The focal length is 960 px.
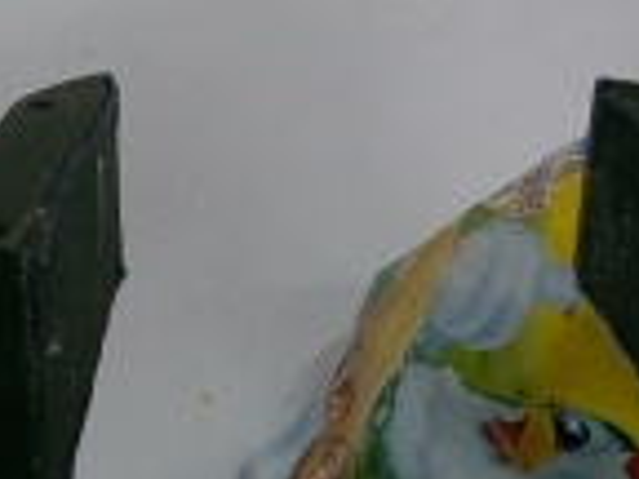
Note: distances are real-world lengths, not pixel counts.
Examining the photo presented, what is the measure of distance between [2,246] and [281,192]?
0.612ft

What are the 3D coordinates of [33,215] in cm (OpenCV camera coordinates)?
(-2.3, -0.2, 7.6)

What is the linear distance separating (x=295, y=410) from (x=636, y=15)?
0.215m

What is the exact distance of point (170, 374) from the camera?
0.222m

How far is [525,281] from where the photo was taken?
156 mm

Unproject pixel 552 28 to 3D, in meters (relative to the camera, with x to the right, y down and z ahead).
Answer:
(0.080, -0.074, 0.334)

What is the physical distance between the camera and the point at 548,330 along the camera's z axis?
0.149 m

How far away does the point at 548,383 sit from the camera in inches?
5.83

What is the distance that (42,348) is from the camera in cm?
7.7

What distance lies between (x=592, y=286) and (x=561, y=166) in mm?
69

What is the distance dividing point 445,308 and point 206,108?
0.370ft

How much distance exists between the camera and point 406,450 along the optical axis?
0.165 metres

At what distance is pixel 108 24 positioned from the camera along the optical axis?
258 millimetres

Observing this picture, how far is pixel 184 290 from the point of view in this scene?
0.233m

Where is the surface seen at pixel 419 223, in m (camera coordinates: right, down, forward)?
(0.027, -0.005, 0.271)

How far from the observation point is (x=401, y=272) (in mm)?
204

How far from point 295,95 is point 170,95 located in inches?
1.48
